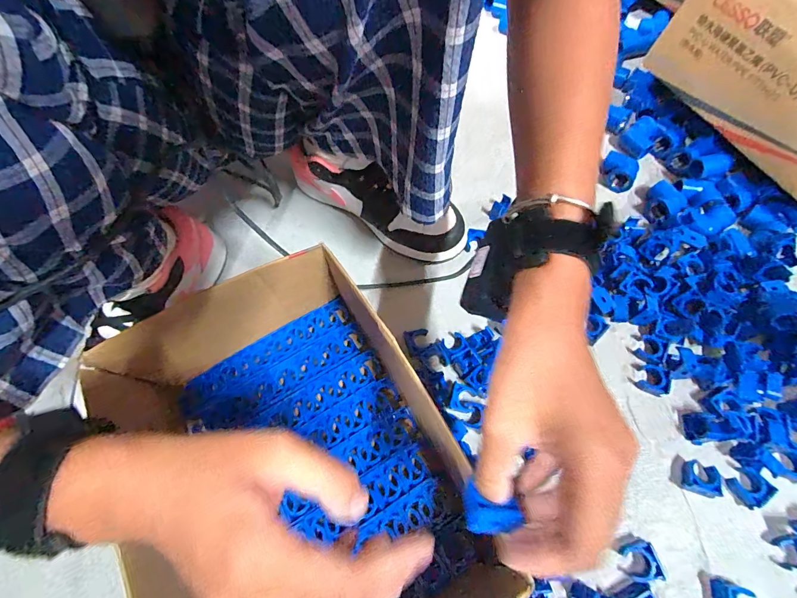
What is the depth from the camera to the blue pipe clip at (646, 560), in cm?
31.6
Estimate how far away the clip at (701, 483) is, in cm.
33.6
